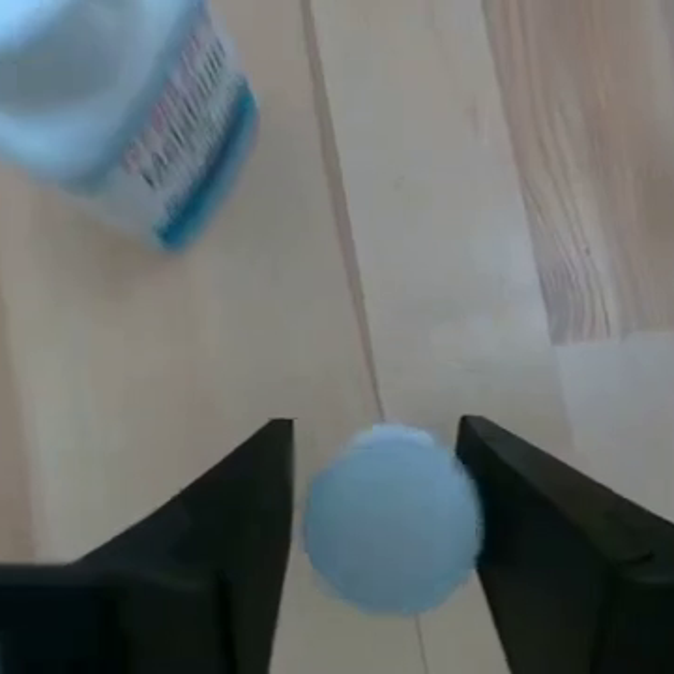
Sorting the white bottle at (x=79, y=92) and the small pale-blue bottle at (x=392, y=521) by pixel row counted from the top, largest first, which ends up first in the list: the white bottle at (x=79, y=92) or the small pale-blue bottle at (x=392, y=521)?
the small pale-blue bottle
Scanning the image from left to right, is the small pale-blue bottle at (x=392, y=521) passed before the white bottle at (x=79, y=92)?
no
Taking max over x of the image's centre point and the white bottle at (x=79, y=92), which would be picked, the object or the centre?
the centre
